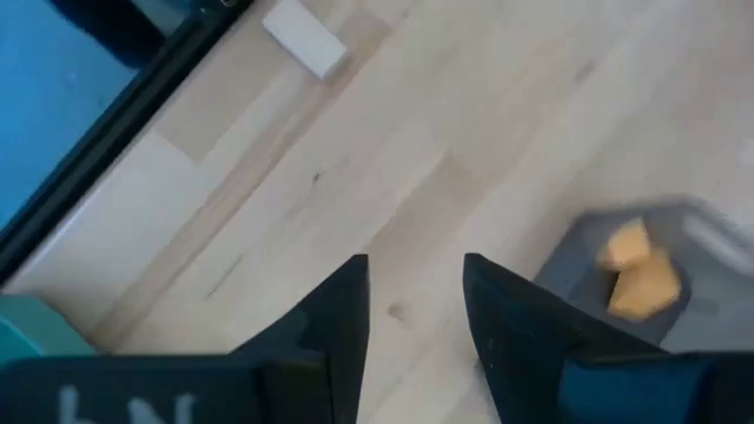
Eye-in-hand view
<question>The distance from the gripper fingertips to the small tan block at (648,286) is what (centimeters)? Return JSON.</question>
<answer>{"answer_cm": 27}</answer>
